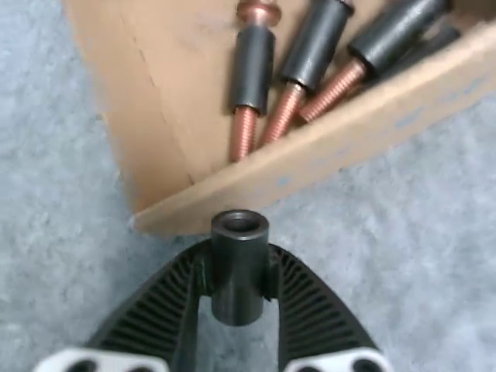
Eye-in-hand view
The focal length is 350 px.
Query: Find the true width of the black sleeve. Measure in centimetres. Spell it out.
Result: two centimetres
Query: Depth reading at the black sleeve (centimetres)? Spell it out.
Result: eleven centimetres
Query: How long is the black sleeve, as best you can tell (centimetres)? Spell it out.
Result: four centimetres
